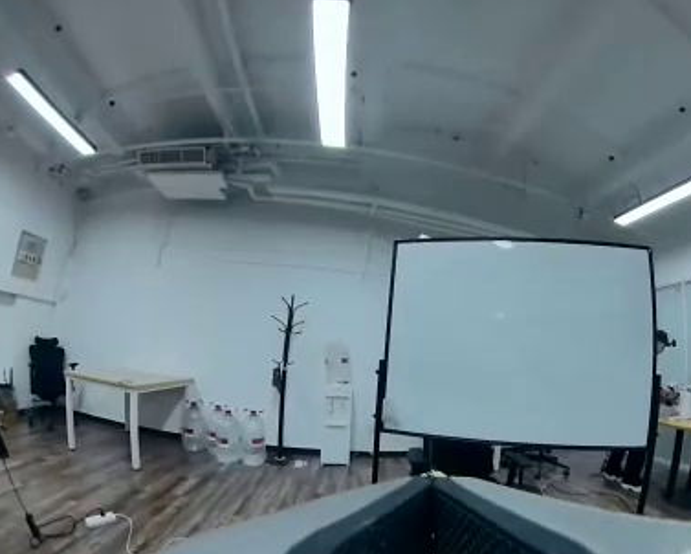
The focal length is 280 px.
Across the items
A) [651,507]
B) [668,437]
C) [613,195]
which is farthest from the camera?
[613,195]

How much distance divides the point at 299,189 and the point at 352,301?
4.311 feet

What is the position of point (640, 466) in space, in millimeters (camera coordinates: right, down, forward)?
(2685, 1682, 1208)

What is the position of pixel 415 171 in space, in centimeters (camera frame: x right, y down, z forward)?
(80.4, -133.4, 338.7)

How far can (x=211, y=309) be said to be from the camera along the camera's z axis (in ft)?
10.553

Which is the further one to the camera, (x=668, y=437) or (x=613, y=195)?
(x=613, y=195)

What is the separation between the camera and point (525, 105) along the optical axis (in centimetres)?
222.8

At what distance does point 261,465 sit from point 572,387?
9.200 feet

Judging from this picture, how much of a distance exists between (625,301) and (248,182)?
3.373 m

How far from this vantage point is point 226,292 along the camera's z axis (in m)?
3.270

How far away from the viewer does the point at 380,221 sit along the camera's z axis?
11.536ft

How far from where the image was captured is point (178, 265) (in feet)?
11.269

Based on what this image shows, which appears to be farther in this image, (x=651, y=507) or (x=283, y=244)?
(x=283, y=244)

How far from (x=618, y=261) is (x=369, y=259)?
2.657m

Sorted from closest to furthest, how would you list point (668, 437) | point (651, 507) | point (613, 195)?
point (651, 507) < point (668, 437) < point (613, 195)

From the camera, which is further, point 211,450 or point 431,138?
point 431,138

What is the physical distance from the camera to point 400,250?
4.270 feet

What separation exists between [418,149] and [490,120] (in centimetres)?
91.9

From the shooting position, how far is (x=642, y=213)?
6.027 ft

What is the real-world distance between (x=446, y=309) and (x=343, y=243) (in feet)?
7.891

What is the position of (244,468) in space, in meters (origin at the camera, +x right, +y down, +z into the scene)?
(-1.067, 1.730, 2.282)

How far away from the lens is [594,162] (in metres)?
2.505

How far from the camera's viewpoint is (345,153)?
3197 millimetres
